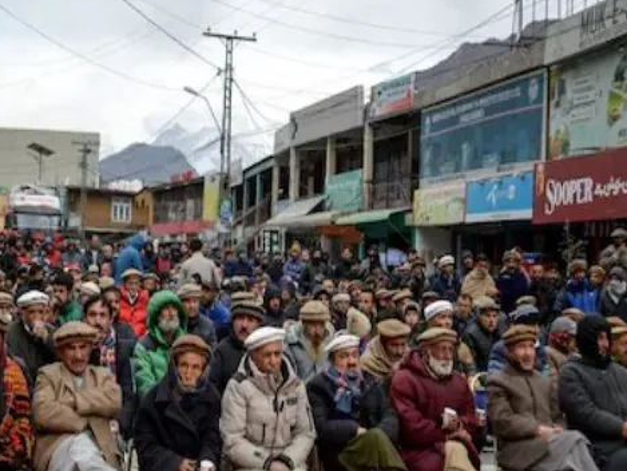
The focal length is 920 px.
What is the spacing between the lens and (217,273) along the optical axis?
12235mm

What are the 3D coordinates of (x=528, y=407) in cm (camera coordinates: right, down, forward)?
(143, 115, 623)

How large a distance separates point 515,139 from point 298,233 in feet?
47.9

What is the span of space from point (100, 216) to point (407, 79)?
4142cm

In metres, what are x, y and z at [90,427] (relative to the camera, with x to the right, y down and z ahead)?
(-1.32, 1.13, 5.33)

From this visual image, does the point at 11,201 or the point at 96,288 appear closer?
the point at 96,288

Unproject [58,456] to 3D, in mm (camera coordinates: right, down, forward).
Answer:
(-1438, 1248, 5081)

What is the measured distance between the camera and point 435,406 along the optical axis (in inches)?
230

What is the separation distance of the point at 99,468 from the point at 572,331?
4329mm

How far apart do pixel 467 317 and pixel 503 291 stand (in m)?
2.24

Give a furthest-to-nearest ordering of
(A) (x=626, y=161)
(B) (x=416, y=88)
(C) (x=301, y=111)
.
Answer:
(C) (x=301, y=111) > (B) (x=416, y=88) > (A) (x=626, y=161)

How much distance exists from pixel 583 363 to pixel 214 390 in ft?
8.37

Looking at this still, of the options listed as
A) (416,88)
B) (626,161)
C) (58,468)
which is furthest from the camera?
(416,88)

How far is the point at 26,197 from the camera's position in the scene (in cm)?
3897

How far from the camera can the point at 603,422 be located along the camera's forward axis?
6057 millimetres

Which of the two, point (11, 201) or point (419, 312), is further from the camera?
point (11, 201)

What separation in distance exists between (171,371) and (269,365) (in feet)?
1.95

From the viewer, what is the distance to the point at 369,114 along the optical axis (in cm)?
2884

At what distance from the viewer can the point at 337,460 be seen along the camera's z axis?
18.6 ft

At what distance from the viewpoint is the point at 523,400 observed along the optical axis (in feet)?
20.4

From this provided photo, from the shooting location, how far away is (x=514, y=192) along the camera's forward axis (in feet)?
64.5

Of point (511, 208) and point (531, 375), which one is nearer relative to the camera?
point (531, 375)

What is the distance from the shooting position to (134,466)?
813 cm
